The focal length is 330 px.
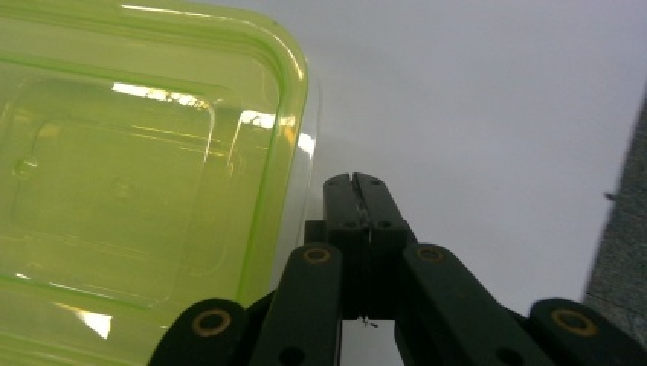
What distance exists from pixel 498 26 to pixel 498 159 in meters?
0.06

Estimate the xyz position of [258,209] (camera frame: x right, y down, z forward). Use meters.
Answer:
(-0.025, 0.011, 0.131)

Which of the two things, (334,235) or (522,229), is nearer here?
(334,235)

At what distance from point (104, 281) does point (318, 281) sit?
0.374ft

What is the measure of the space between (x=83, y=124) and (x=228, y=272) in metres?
0.10

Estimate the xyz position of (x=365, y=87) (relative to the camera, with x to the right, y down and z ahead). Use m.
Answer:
(0.019, -0.042, 0.147)

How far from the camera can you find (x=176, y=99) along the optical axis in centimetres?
14.9

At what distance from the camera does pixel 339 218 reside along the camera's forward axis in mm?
82

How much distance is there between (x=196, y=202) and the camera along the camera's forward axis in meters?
0.14

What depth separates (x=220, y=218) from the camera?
13.5 cm

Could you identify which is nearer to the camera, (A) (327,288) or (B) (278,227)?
(A) (327,288)

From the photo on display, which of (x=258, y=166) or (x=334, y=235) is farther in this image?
(x=258, y=166)

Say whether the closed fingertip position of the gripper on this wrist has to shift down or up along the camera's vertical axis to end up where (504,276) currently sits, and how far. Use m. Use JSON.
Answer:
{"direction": "down", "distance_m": 0.031}

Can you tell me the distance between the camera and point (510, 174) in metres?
0.14

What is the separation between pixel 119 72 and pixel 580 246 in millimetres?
215

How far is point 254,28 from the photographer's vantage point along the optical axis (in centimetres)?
14.6

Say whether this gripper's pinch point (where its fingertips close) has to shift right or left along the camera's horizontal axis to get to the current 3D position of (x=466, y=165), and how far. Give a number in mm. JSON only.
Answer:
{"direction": "right", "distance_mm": 51}

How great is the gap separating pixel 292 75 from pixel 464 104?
7.5 cm

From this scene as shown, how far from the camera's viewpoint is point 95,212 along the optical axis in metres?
0.14

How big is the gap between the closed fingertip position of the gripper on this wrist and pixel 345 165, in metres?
0.03

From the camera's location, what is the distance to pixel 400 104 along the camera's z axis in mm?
145

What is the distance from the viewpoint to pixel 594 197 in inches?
5.34

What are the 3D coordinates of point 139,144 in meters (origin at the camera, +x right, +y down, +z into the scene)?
(-0.081, -0.017, 0.145)

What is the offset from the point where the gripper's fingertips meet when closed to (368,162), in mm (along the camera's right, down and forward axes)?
(11, -15, 30)

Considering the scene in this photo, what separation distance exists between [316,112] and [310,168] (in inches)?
1.07
